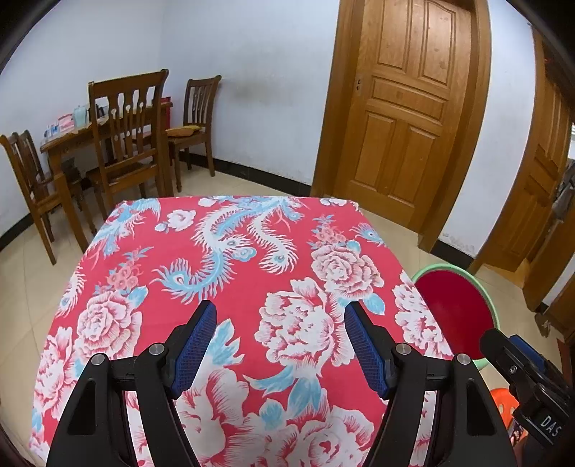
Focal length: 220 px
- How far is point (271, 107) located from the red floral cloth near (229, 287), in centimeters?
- 154.1 cm
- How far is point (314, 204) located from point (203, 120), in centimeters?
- 165.5 cm
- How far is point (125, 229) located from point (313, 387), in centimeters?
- 40.9 cm
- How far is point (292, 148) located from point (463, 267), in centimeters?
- 153.9 cm
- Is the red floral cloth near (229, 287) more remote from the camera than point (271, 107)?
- Nope
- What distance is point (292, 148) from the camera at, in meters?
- 1.509 m
